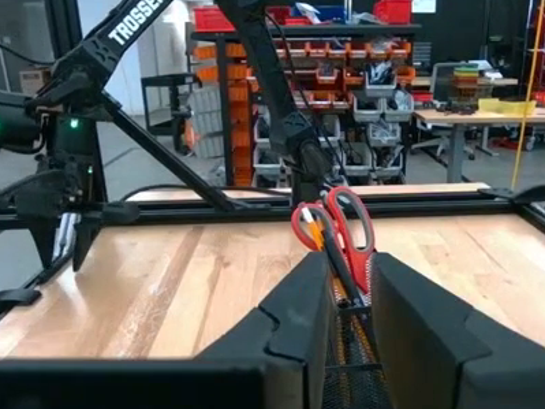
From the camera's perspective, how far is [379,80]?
2.106m

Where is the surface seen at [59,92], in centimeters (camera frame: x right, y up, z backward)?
(-25.3, 13.4, -54.0)

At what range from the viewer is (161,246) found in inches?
26.66

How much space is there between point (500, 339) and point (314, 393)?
0.031 metres

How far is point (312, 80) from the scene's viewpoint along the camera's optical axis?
7.258 ft

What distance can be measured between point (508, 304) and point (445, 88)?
7.612ft

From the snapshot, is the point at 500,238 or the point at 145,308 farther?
the point at 500,238

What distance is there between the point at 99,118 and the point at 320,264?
56.8 cm

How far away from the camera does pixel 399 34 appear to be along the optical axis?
6.720ft

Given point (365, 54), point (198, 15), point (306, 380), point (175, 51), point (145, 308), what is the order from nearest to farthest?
point (306, 380)
point (145, 308)
point (365, 54)
point (198, 15)
point (175, 51)

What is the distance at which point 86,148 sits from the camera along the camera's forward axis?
1.927 feet

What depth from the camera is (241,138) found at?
2674mm

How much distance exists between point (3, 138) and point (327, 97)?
182.9cm

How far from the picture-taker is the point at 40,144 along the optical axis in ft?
1.881

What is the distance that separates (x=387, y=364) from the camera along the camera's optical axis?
3.52 inches

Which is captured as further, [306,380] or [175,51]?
[175,51]

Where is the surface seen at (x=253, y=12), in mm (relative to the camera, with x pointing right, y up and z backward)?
(-26, 270, -620)

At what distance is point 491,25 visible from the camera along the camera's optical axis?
3.783m

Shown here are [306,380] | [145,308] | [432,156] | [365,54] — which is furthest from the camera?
[432,156]

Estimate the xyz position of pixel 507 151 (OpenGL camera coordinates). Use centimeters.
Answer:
(221.2, 50.1, -399.0)

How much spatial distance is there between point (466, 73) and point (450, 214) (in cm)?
205.9

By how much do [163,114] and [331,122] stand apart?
298.5cm

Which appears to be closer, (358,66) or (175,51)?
(358,66)
